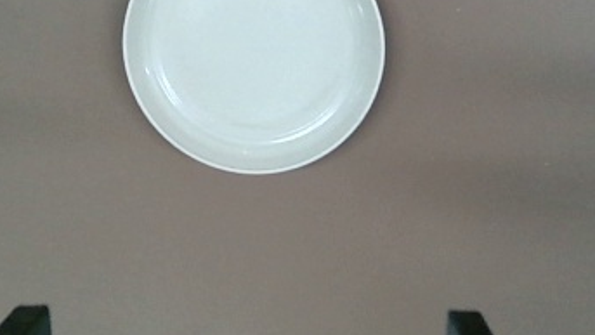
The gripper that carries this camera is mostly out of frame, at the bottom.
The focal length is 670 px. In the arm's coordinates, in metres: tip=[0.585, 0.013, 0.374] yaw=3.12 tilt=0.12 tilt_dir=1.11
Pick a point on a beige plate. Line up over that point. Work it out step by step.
Beige plate: pixel (254, 44)
Spot straight below the gripper: (304, 50)
Error right in the picture ≈ -0.039 m
Error up in the picture ≈ 0.005 m
Picture right, in the arm's axes = (cos(yaw), sin(yaw)) = (cos(3.12), sin(3.12)) = (-1.000, 0.022)
Picture up, in the arm's axes = (-sin(yaw), cos(yaw)) = (-0.022, -1.000)
Move = error right * picture right + error up * picture up = -0.039 * (-1.000, 0.022) + 0.005 * (-0.022, -1.000) = (0.039, -0.006) m
New position = tip + move = (0.585, 0.013) + (0.039, -0.006) = (0.624, 0.007) m
Distance to move = sqrt(0.039^2 + (-0.006)^2) = 0.039 m
Lined up to begin with (within 0.02 m)? 0.039 >= 0.02, so no
